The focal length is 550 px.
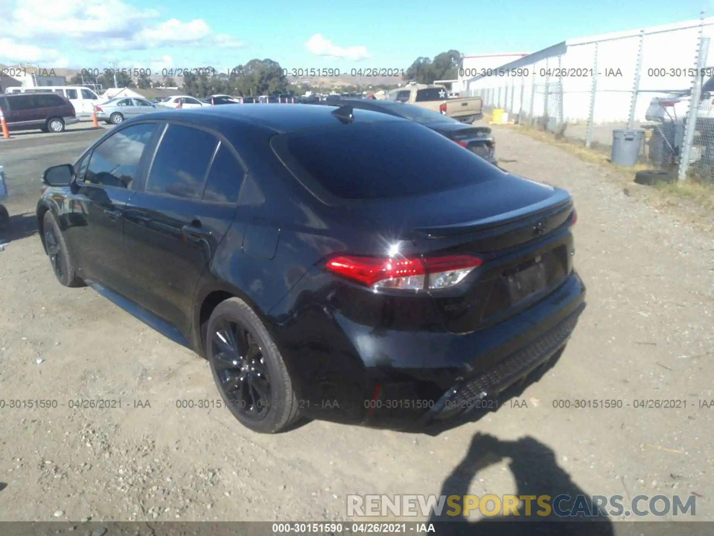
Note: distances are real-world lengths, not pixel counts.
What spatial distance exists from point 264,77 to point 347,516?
5839cm

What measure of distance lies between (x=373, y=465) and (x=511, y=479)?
70cm

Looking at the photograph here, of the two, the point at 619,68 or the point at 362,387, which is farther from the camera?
the point at 619,68

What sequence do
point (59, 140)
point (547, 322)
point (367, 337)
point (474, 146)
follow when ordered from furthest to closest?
point (59, 140) → point (474, 146) → point (547, 322) → point (367, 337)

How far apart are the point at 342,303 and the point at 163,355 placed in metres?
2.16

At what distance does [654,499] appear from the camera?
265 cm

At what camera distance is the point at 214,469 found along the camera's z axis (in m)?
2.90

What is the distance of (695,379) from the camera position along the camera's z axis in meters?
3.60

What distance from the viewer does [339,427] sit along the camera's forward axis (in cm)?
323

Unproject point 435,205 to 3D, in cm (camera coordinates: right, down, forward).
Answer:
(38, -31, 271)

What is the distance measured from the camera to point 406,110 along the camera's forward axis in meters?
11.4

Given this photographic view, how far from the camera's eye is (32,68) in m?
65.0

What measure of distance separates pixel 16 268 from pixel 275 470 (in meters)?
4.62

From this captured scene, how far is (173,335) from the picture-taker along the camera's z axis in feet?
11.8

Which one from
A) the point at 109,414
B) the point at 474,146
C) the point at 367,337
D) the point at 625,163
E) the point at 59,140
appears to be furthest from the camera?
the point at 59,140

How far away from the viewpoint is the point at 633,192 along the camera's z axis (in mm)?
9078

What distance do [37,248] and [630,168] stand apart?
34.9 feet

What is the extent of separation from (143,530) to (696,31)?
2165 centimetres

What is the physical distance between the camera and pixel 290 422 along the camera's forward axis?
117 inches

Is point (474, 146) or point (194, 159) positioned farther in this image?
point (474, 146)

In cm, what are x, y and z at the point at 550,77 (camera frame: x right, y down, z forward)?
(816, -800, 2320)

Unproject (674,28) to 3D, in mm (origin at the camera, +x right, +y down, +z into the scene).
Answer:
(6651, -5021, 11570)

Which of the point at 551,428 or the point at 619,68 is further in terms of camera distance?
the point at 619,68
